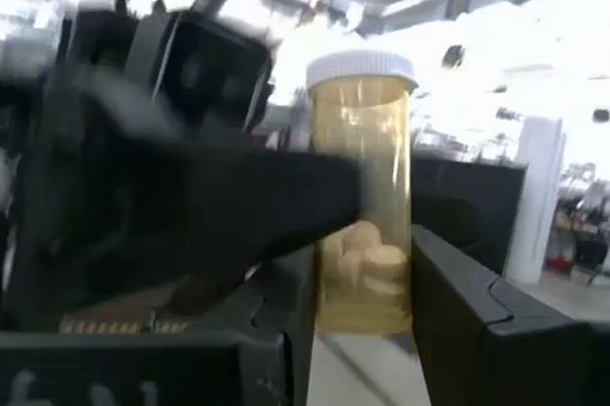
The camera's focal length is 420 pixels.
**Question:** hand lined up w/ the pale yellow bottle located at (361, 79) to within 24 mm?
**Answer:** no

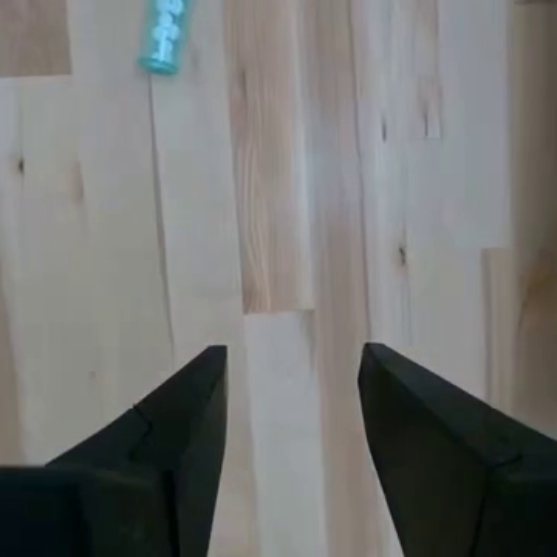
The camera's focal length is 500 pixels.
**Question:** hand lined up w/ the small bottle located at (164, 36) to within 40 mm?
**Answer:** no

